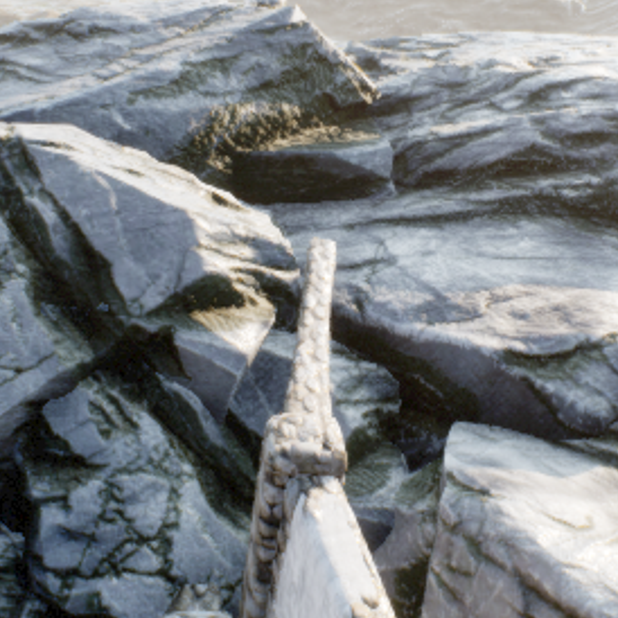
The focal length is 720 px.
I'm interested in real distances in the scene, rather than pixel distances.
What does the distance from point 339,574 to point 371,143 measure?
10948mm

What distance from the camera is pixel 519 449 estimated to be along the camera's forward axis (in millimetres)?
9862

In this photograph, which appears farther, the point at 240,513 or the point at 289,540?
the point at 240,513

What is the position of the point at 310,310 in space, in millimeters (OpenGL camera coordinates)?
(54, 66, -10308)

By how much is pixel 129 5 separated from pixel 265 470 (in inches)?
643

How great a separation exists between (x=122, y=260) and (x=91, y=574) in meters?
3.57

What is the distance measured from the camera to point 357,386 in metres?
10.9

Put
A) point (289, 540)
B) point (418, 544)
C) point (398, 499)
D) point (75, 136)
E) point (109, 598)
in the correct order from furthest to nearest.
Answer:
point (75, 136) > point (398, 499) > point (418, 544) > point (109, 598) > point (289, 540)

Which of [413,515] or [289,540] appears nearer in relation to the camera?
[289,540]

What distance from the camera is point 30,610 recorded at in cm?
848

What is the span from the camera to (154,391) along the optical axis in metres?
9.60

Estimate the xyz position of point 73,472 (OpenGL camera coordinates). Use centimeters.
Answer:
(-255, -168, -893)

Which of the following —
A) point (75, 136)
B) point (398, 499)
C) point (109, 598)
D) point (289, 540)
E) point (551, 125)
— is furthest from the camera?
point (551, 125)

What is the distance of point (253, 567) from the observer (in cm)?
752

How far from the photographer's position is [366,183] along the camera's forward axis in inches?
593

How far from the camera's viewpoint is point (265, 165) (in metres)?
14.8

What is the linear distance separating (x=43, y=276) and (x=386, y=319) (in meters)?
4.87

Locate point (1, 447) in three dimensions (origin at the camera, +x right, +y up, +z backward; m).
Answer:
(-3.28, -1.38, -8.78)

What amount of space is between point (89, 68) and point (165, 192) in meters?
6.15

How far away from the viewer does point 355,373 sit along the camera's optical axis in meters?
11.0

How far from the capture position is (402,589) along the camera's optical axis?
950 cm

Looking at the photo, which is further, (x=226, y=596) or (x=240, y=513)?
(x=240, y=513)

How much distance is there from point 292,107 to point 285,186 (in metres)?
2.01
